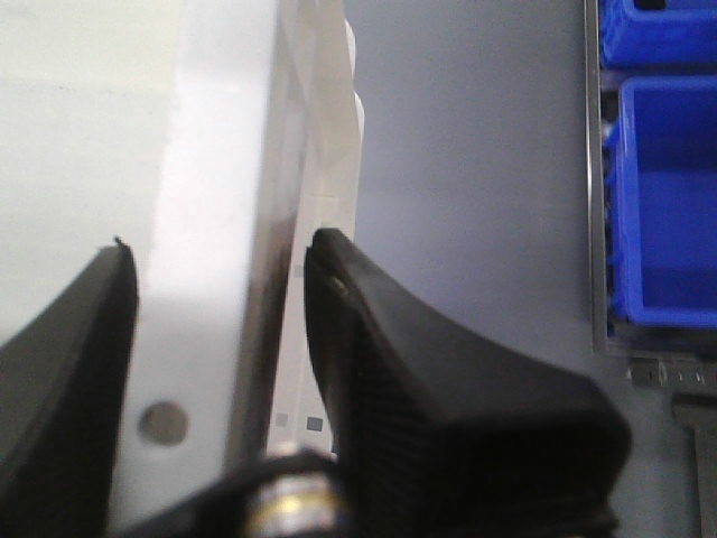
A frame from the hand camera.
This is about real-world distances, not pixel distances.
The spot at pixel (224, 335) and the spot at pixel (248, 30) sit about 5.6 centimeters from each other.
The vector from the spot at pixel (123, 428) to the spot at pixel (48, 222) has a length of 25.4 centimeters.
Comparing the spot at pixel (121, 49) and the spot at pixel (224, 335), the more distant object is the spot at pixel (121, 49).
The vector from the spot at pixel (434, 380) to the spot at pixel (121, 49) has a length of 28.5 centimeters.
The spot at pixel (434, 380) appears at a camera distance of 6.5 centimeters.
